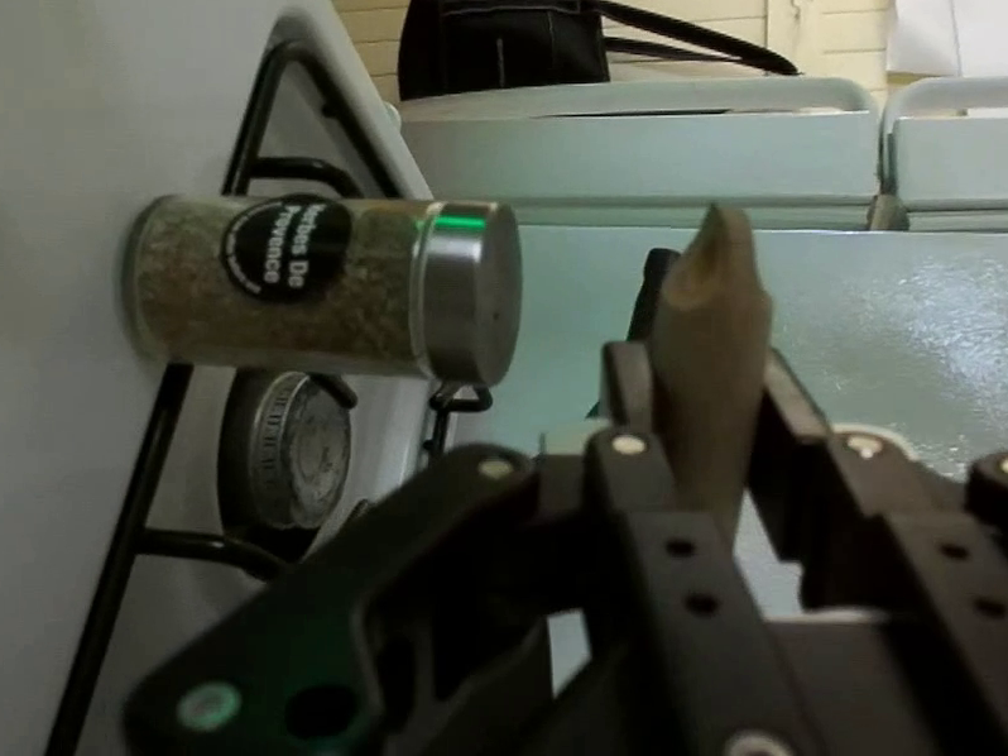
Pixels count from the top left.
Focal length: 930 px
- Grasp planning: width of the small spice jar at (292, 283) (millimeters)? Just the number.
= 40
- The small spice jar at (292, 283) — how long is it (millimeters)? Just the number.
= 94
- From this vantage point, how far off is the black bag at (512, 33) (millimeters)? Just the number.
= 1509
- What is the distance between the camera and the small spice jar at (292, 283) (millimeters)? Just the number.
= 209
